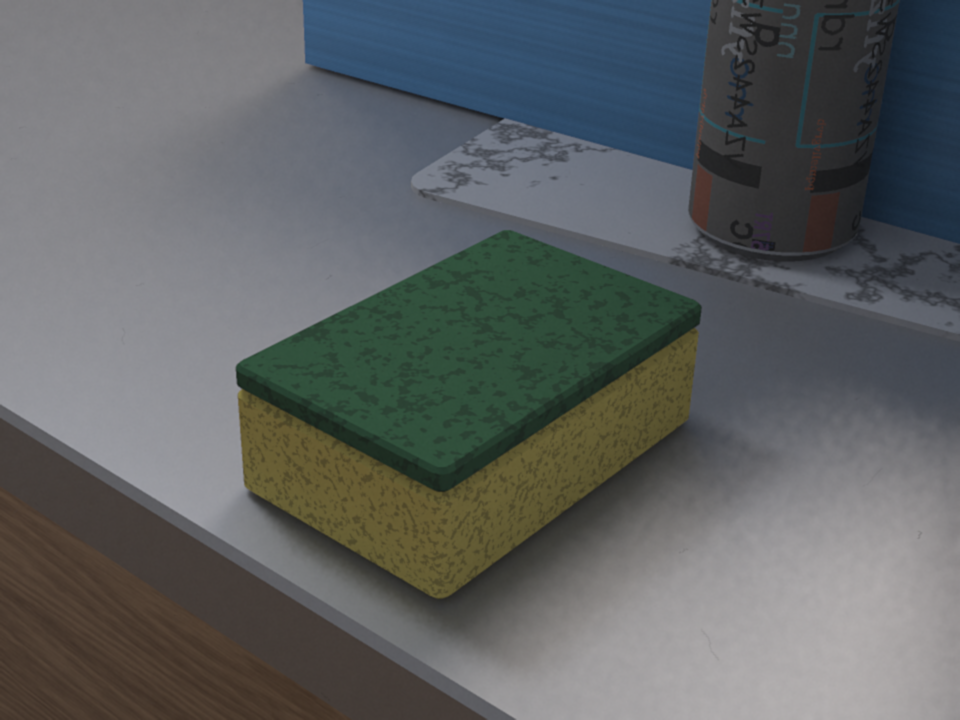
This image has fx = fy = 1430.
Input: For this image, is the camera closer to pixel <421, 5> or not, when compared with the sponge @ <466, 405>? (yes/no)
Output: No
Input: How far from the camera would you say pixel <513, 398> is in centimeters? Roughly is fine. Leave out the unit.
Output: 30
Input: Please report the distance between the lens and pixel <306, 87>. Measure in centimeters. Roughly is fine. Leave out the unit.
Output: 56
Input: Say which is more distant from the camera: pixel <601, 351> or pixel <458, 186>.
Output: pixel <458, 186>
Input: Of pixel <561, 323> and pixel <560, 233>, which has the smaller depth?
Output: pixel <561, 323>
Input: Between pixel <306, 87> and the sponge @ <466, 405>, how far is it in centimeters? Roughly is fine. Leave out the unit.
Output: 29
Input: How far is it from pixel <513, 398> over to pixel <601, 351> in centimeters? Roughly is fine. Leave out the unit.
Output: 3
